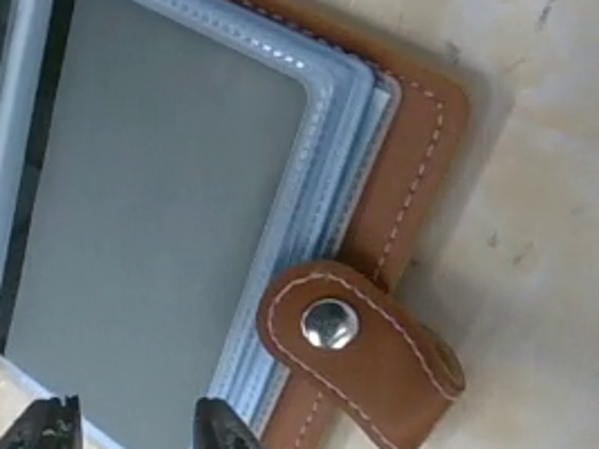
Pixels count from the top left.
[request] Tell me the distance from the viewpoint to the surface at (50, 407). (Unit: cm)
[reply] 13 cm
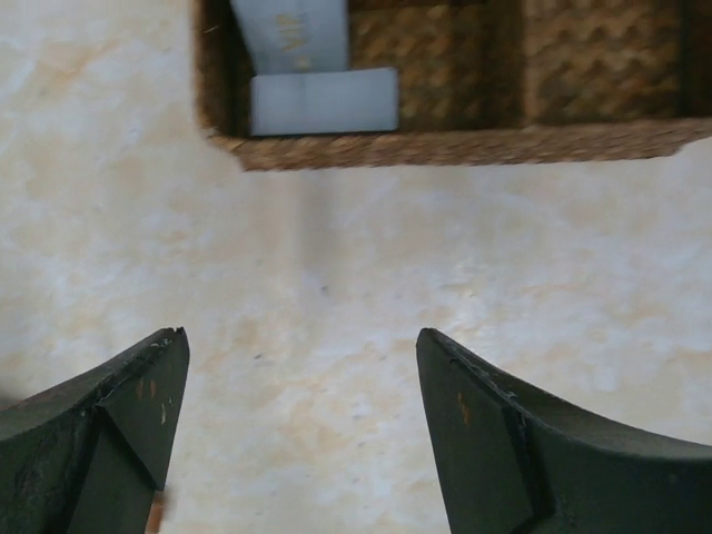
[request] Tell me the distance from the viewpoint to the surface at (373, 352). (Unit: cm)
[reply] 30 cm
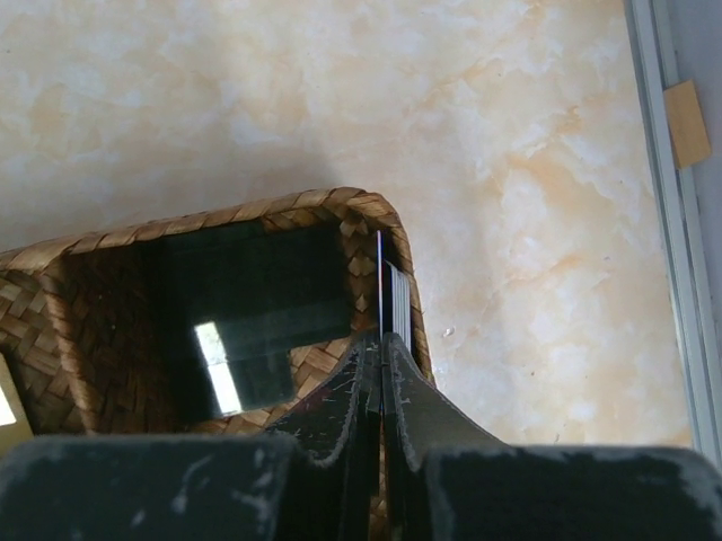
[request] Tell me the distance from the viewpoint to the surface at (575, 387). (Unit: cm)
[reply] 26 cm
